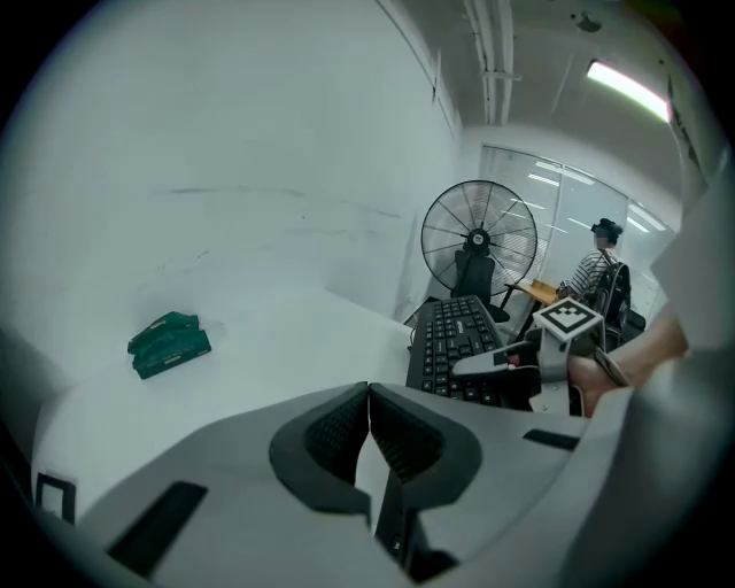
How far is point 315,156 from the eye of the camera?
0.42 metres

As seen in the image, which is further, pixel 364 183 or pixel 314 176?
pixel 364 183

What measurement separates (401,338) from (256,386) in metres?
0.34

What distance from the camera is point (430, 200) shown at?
51.96 inches

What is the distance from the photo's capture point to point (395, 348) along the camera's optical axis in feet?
1.30

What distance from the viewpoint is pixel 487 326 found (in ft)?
0.84

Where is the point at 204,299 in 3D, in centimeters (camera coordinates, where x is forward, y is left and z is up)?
(31.4, 37.1, -0.8)

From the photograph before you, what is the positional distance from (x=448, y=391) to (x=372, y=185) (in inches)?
30.35

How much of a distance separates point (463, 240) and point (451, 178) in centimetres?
127.3

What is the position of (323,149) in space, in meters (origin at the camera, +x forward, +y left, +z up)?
(0.424, 0.130, 0.441)

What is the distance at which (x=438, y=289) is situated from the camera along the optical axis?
8.206 feet

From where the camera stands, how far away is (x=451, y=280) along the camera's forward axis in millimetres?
1236

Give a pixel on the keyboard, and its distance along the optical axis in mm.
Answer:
(459, 345), 246 mm

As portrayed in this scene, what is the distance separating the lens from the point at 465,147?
1.72m

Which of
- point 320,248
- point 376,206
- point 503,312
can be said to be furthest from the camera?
point 503,312

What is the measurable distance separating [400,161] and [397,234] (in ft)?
1.38

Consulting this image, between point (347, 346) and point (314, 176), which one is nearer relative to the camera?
point (347, 346)

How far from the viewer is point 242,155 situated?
271mm
